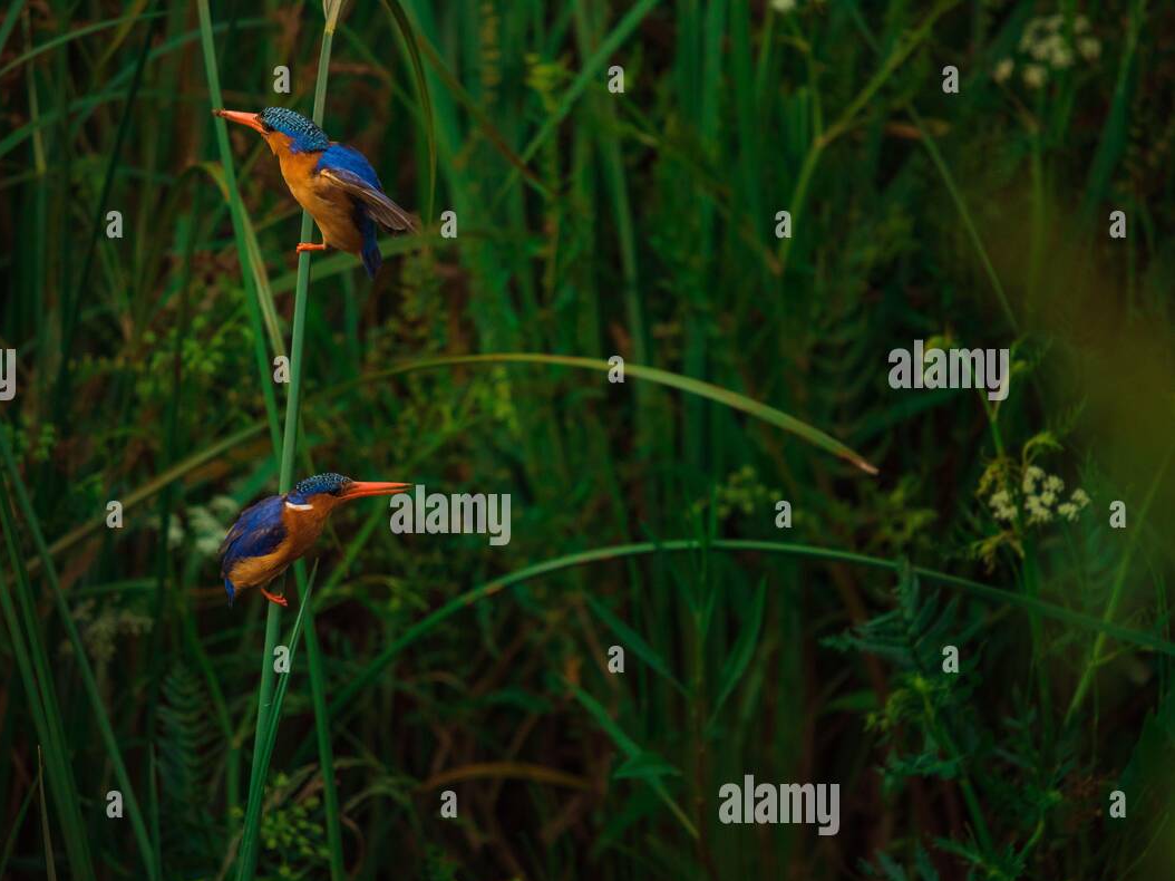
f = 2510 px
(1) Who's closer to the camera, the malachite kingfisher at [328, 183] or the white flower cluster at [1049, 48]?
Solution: That would be the malachite kingfisher.
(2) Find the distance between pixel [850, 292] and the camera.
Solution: Roughly 5.3ft from the viewpoint.
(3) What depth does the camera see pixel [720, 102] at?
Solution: It's 5.4ft away.
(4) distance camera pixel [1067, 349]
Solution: 5.2ft or so.
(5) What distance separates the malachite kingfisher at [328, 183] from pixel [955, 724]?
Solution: About 1.7ft apart.
